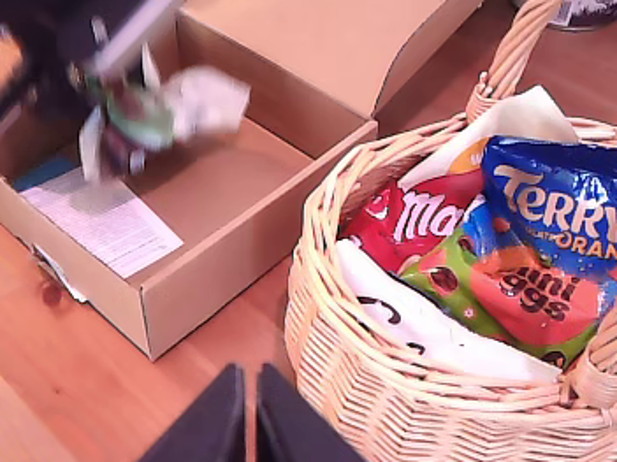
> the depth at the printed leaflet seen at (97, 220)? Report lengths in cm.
About 53.0 centimeters.
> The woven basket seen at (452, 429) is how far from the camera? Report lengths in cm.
About 34.8 centimeters.
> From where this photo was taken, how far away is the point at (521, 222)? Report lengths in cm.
About 41.2 centimeters.
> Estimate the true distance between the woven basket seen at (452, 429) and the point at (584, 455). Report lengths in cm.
About 6.1 centimeters.
